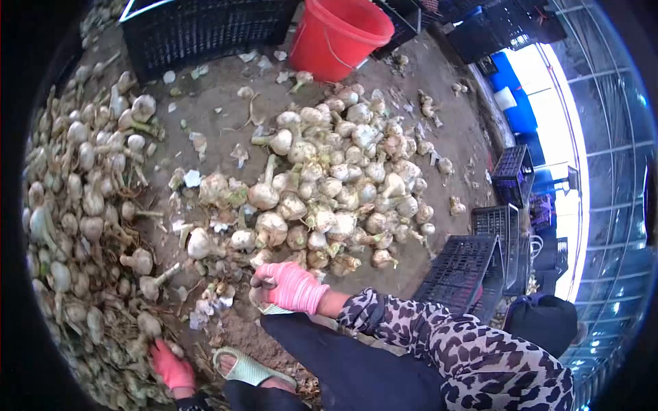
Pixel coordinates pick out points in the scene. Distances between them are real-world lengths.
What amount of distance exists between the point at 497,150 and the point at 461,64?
847 mm

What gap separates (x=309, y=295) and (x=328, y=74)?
0.609 meters

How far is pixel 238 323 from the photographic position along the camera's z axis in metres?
0.378

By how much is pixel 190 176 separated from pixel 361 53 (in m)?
0.523

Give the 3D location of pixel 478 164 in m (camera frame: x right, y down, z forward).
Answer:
(0.904, -0.247, 1.158)

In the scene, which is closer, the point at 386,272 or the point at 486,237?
the point at 386,272

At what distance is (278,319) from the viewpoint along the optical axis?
0.289 m

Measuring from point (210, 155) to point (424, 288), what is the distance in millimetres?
769

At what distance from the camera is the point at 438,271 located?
70.1 centimetres

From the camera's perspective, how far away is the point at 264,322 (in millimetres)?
288

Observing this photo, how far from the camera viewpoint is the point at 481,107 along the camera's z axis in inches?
56.05

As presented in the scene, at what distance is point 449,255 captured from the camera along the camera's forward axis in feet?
2.434

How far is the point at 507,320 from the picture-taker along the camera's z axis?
93.4 centimetres

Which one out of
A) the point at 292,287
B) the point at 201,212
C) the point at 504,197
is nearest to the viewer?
the point at 292,287

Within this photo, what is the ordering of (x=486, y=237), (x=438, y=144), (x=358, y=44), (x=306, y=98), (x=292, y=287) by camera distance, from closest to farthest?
(x=292, y=287) < (x=358, y=44) < (x=306, y=98) < (x=486, y=237) < (x=438, y=144)

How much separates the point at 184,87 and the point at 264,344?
26.26 inches

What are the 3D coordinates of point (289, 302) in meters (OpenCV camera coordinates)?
(-0.073, 0.139, 0.265)

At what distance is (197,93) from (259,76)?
17.5cm

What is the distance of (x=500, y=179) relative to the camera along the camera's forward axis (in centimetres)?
123.5

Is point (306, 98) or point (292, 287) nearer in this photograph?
point (292, 287)

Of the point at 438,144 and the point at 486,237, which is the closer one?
the point at 486,237

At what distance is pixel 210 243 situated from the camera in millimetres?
355

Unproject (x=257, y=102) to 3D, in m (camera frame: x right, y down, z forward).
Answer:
(-0.208, -0.248, 0.450)
